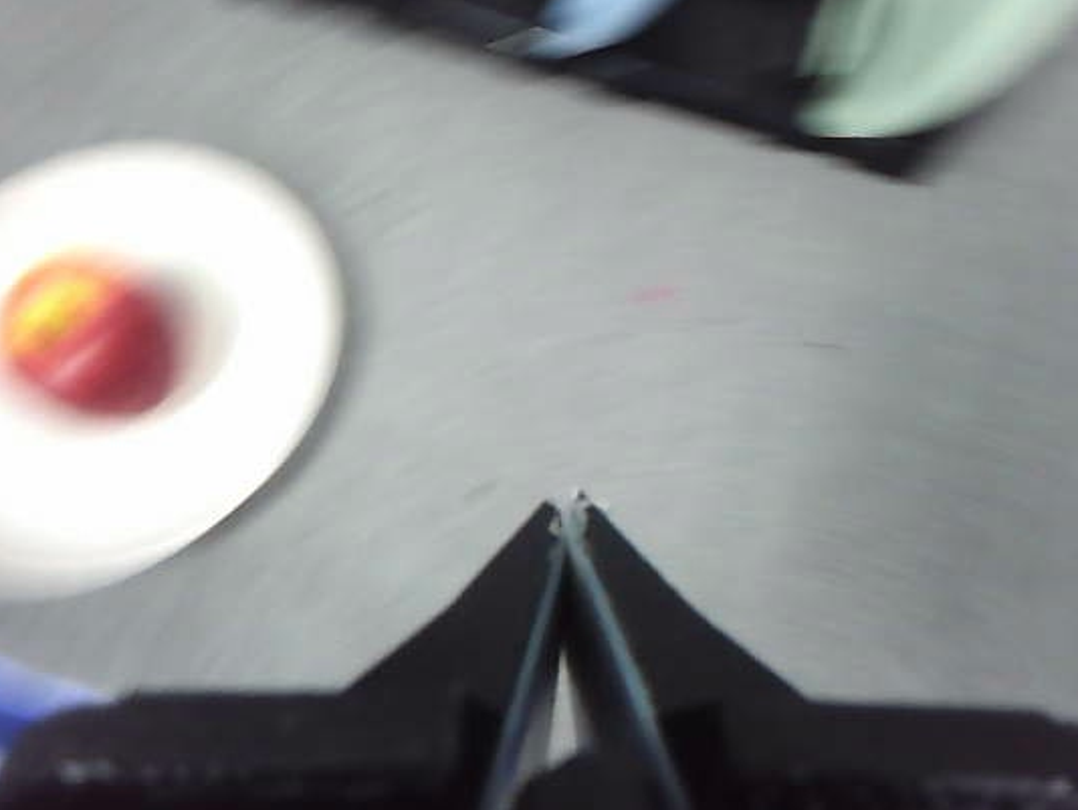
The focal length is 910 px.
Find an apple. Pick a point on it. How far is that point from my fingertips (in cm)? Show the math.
Where the fingertips would meet: pixel (576, 522), depth ≈ 13.4 cm
Apple: pixel (83, 328), depth ≈ 36.1 cm
Ahead = object depth - fingertip depth = 36.1 - 13.4 = 22.7 cm
Right of the fingertips ≈ -19.5 cm
Down from the fingertips ≈ -3.3 cm
Distance = sqrt(ahead^2 + right^2 + down^2) = sqrt(22.7^2 + (-19.5)^2 + (-3.3)^2) = 30.1 cm
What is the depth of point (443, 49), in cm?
51.2
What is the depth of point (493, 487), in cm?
41.7
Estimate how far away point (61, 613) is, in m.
0.381
